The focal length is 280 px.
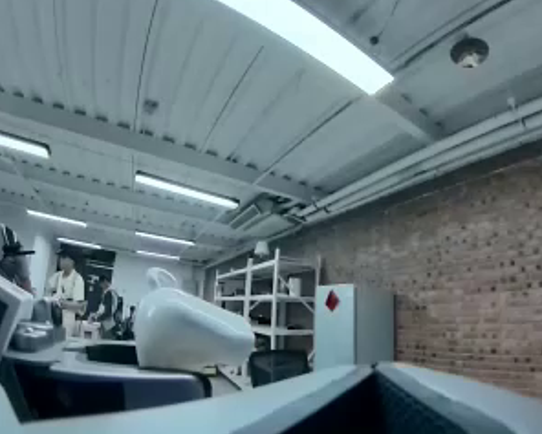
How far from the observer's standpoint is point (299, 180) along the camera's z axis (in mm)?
3382

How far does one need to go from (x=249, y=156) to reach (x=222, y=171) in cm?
33.8

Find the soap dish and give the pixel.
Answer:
[195, 328]

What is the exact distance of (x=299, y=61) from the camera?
1.735 m

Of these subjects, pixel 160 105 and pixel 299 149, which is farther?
pixel 299 149

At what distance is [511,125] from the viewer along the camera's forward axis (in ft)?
4.288

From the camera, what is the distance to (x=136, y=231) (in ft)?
17.173

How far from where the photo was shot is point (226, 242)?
18.097 ft

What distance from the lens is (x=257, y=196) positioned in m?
3.987

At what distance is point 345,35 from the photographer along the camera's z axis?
1.154m

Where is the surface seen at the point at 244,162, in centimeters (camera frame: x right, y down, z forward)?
(-30.3, -60.0, 316.5)

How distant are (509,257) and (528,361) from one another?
2.426ft

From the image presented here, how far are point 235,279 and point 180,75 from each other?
377.6 centimetres

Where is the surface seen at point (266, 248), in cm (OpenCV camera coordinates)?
(-6.8, 41.4, 381.1)

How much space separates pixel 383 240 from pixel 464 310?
3.551 feet

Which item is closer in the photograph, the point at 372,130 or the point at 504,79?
the point at 504,79

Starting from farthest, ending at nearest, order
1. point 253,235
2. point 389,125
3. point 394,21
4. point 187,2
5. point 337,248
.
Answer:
point 253,235
point 337,248
point 389,125
point 187,2
point 394,21

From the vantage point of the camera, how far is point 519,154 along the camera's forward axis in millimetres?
1449
